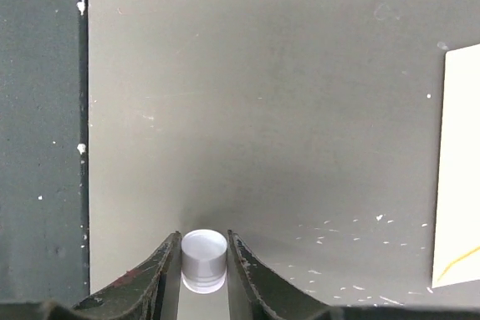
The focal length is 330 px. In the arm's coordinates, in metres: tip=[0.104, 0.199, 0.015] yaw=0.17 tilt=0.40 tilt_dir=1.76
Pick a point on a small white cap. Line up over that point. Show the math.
Small white cap: pixel (204, 247)
Spot straight below the gripper: (204, 241)
Error right in the image ≈ 0.000 m
Error up in the image ≈ 0.001 m
Image right, in the arm's axes = (cos(yaw), sin(yaw)) = (cos(0.17), sin(0.17)) = (0.986, 0.169)
Image up, in the arm's axes = (-sin(yaw), cos(yaw)) = (-0.169, 0.986)
Move = error right * image right + error up * image up = 0.000 * (0.986, 0.169) + 0.001 * (-0.169, 0.986) = (0.000, 0.001) m
Goal = tip + move = (0.104, 0.199) + (0.000, 0.001) = (0.104, 0.200) m
Distance to move = sqrt(0.000^2 + 0.001^2) = 0.001 m
Lined up before the move (within 0.02 m)? 0.001 < 0.02, so yes
